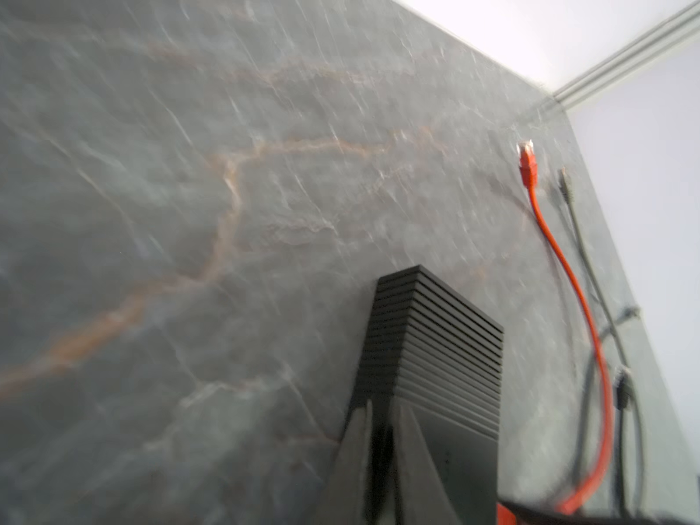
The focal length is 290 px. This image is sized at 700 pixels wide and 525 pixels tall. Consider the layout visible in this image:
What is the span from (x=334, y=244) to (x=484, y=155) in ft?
0.616

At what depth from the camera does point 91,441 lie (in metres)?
0.080

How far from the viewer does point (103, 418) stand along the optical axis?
8.2cm

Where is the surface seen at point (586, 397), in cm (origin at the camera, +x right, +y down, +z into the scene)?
(21.5, 11.5, 25.0)

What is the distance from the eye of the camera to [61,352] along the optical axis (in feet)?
0.264

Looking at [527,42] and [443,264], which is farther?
[527,42]

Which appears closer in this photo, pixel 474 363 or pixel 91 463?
pixel 91 463

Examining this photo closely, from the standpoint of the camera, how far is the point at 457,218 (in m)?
0.198

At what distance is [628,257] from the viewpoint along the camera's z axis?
0.483 m

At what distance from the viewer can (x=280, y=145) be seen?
132 mm

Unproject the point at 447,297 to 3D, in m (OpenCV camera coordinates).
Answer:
(0.043, 0.014, 0.127)

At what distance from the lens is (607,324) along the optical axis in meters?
0.340

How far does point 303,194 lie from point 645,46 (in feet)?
2.172

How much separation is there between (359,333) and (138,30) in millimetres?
133

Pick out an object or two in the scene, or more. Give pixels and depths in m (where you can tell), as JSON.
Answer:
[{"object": "switch", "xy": [443, 346], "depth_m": 0.118}, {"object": "red cable", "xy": [589, 318]}, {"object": "grey plug", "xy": [565, 186], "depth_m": 0.352}]

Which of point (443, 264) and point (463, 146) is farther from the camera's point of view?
point (463, 146)

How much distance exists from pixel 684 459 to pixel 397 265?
0.605m

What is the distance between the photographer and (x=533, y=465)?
0.587ft
